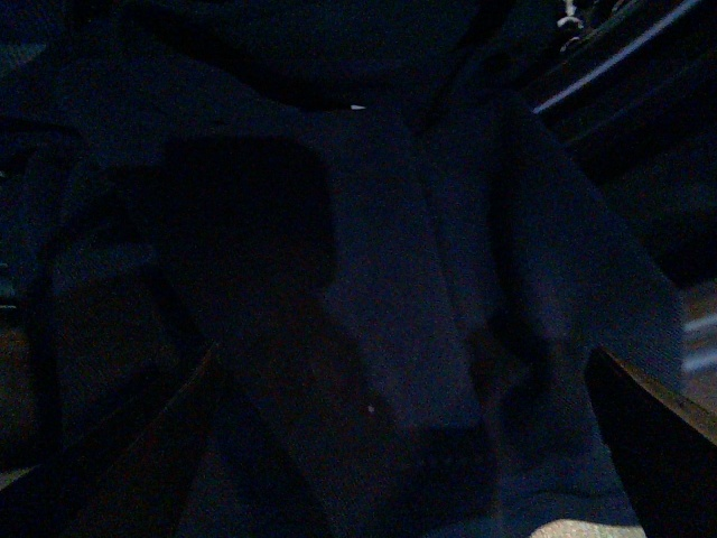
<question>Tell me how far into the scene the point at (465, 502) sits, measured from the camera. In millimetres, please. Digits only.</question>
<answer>123</answer>
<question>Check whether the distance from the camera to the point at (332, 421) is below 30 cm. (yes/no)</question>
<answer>Yes.</answer>
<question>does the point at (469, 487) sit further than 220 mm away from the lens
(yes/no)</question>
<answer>No.</answer>
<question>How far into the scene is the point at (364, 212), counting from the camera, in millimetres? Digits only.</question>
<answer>159</answer>
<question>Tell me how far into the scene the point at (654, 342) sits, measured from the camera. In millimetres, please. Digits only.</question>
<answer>137</answer>
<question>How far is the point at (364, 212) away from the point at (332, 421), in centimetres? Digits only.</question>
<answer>7.2</answer>
